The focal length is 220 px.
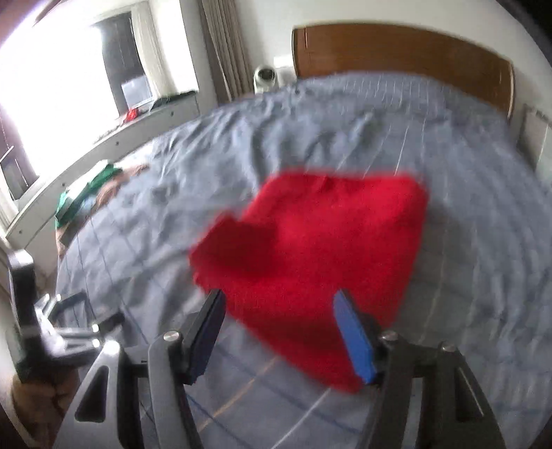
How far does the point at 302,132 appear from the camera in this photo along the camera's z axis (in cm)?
50.1

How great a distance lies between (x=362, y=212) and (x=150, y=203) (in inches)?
13.73

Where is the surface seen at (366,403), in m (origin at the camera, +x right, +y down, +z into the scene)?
(0.065, 0.127, 0.104)

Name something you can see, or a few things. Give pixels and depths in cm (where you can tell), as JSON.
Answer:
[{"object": "wooden headboard", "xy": [398, 53]}, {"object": "bed", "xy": [485, 242]}, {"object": "red garment", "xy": [317, 249], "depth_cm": 19.8}]

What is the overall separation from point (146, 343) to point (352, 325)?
0.635 feet

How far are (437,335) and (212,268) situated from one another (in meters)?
0.22

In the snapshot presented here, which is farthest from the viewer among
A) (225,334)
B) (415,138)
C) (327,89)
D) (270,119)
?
(327,89)

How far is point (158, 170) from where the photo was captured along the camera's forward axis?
0.48m

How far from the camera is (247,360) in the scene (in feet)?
0.48

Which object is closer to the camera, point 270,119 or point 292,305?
point 292,305

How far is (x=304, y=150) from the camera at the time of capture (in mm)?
413

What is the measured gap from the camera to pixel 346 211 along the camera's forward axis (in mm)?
228

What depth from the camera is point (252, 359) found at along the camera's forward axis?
5.79 inches

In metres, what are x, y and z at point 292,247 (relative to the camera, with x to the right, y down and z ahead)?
(0.016, 0.022, 0.207)

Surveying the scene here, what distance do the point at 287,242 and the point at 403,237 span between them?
0.12 m

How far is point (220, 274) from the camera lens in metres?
0.20

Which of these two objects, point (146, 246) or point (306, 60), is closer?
point (146, 246)

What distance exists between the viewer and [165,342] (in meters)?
0.06
